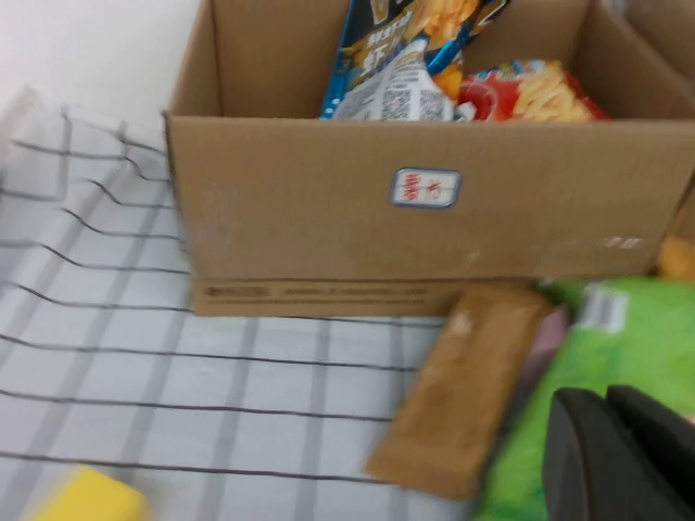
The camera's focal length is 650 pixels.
Question: Which border of the frame, left or right, lies furthest from the green bag at pixel <633, 333>?
Answer: left

Question: Does the right half of the photo contain less or more of the yellow cube at pixel <92, 496> than the left half?
Answer: less

Question: Suppose the green bag at pixel <633, 333> moved straight down the image without any sideways drift. Would it end up in the left half of the frame?
Answer: no

Question: Which way would a fan aimed from the yellow cube at pixel <92, 496> at the brown bar packet at pixel <436, 447> push the air, left or right as seen by the camera?
Answer: right

